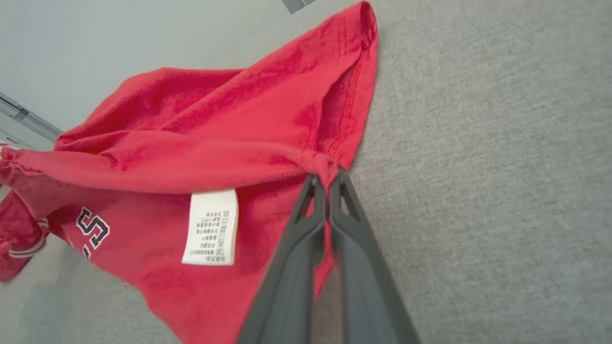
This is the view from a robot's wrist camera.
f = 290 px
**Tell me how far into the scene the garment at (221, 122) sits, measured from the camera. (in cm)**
Depth: 24.9 centimeters.

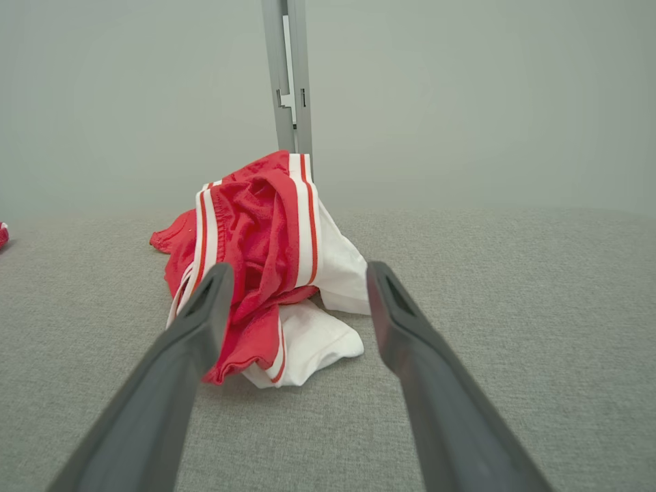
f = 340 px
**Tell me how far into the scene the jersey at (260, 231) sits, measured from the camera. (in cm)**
Depth: 24.7 centimeters.

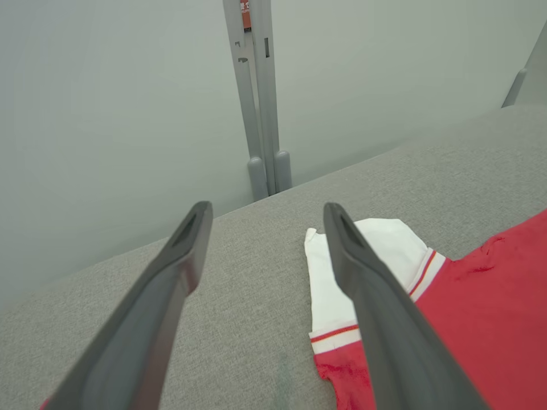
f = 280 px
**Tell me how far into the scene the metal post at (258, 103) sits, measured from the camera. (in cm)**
Depth: 59.4 centimeters.

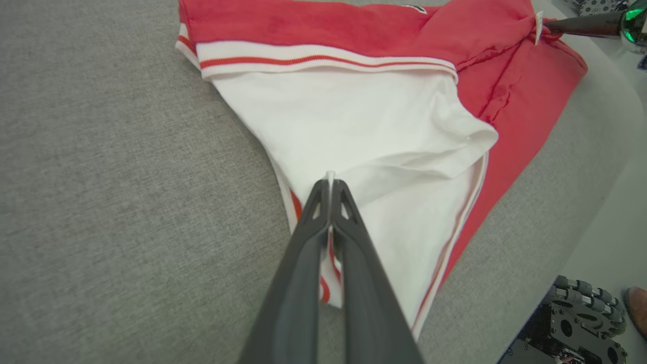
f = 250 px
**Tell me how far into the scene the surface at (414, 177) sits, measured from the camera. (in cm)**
Depth: 14.0 centimeters.

